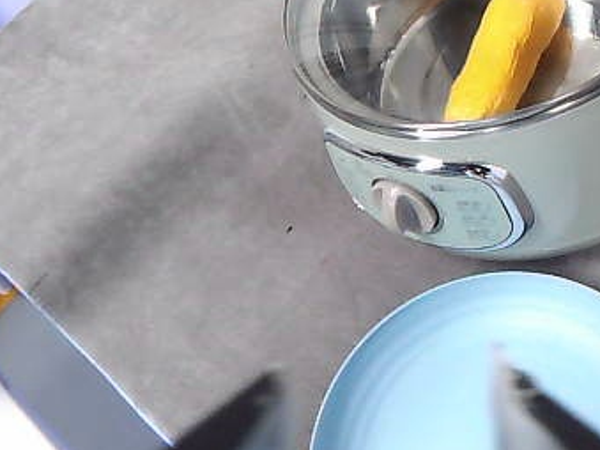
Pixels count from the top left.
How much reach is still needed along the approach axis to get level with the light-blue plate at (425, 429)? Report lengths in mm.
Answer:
The approach depth from the fingertips to the light-blue plate at (425, 429) is about 253 mm.
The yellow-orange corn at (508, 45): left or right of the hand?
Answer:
Horizontally, the yellow-orange corn at (508, 45) is offset from the gripper to the right.
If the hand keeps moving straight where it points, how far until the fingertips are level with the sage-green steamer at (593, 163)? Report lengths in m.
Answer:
Along the gripper's pointing direction, the sage-green steamer at (593, 163) lies ahead of the fingertips by 0.254 m.
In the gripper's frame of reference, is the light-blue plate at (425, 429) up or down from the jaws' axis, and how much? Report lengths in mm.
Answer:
For the arm to point straight at the light-blue plate at (425, 429), its up/down shift in the end effector's frame is 187 mm down.
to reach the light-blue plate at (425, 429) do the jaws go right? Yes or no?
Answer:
Yes.
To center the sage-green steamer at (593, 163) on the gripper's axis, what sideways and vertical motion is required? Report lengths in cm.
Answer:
To center the sage-green steamer at (593, 163) on the tool axis, the gripper moves 9.6 cm to the right and 3.6 cm down.
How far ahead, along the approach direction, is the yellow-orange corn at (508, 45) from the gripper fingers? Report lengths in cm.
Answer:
Only counting the approach direction, the yellow-orange corn at (508, 45) is forward of the fingertip plane by 34.9 cm.
